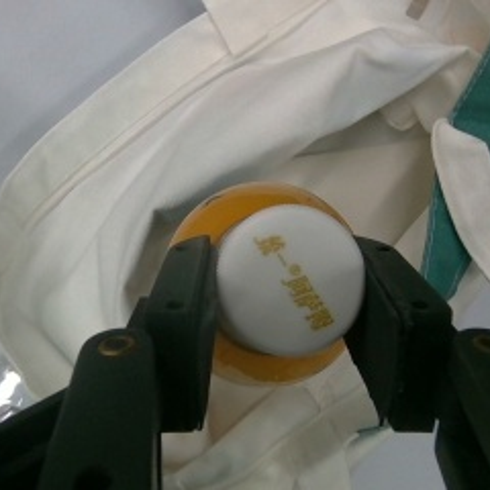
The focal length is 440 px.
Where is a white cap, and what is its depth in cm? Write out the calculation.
Pixel: (288, 272)
Endpoints: (289, 205), (289, 356)
Size in the image = 356 − 205 = 151 px
Actual size ≈ 3.2 cm
Distance from the camera = focal length × actual size / size in the image = 440 × 3.2 / 151 = 9.3 cm
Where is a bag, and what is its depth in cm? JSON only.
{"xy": [368, 101], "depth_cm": 21.8}
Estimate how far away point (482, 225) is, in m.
0.194
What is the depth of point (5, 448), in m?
0.063
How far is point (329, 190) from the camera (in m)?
0.283
